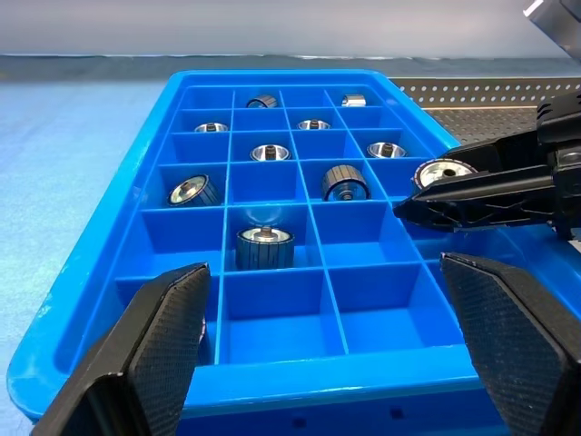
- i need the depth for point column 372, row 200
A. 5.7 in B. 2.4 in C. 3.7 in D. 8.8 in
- D
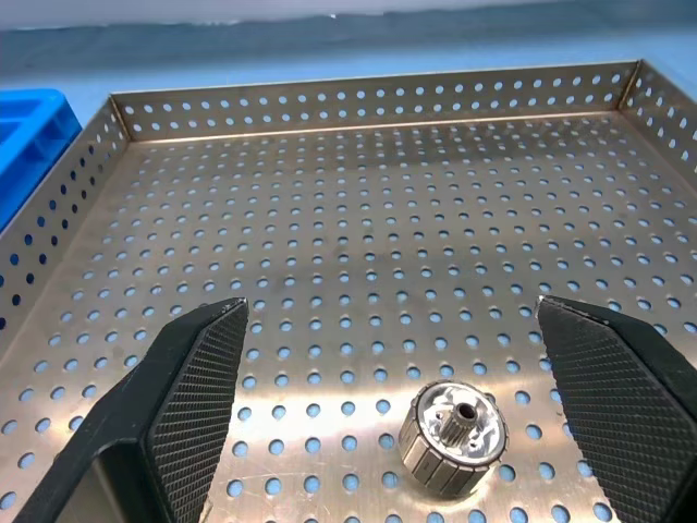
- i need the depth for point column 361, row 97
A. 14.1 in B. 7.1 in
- A
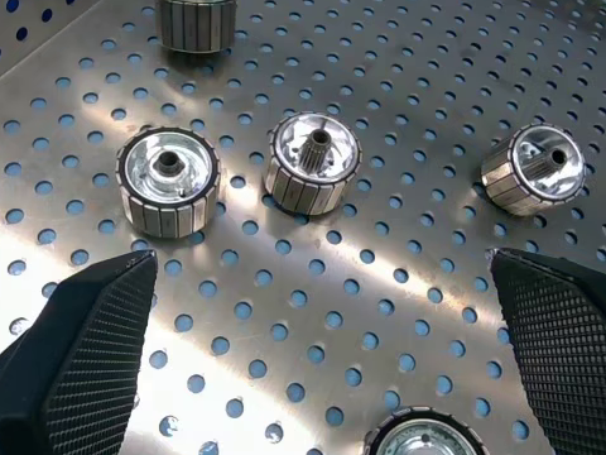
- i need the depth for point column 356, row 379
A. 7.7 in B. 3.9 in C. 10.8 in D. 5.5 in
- A
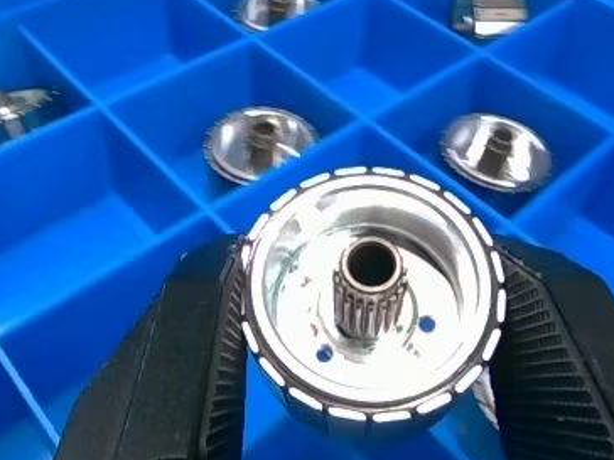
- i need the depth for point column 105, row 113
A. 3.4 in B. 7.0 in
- B
